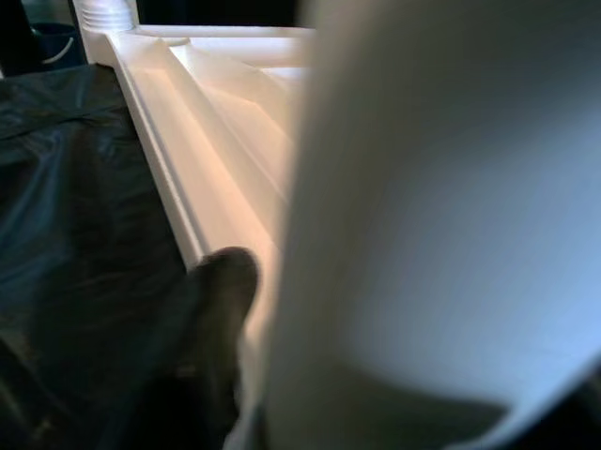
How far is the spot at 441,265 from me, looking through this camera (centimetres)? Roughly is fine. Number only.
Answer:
5
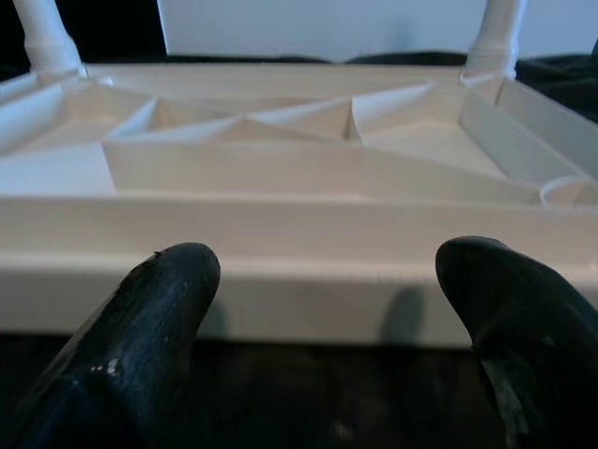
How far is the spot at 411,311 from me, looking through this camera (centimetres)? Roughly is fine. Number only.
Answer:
14
